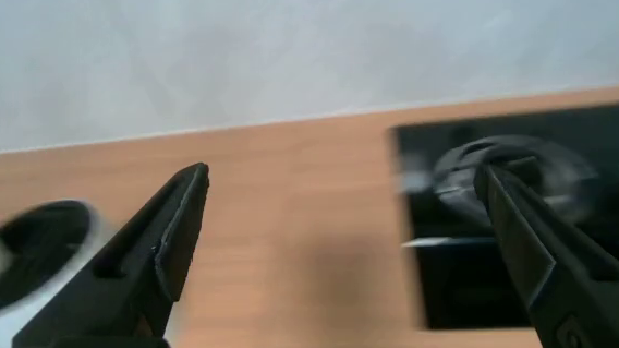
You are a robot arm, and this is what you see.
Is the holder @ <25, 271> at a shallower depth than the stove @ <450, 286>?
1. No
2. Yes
2.

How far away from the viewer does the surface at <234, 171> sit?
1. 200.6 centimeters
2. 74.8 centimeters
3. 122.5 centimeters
2.

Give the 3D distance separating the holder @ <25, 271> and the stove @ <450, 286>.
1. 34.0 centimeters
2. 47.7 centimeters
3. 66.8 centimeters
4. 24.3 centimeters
2.

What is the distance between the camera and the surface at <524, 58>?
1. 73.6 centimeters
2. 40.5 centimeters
1.

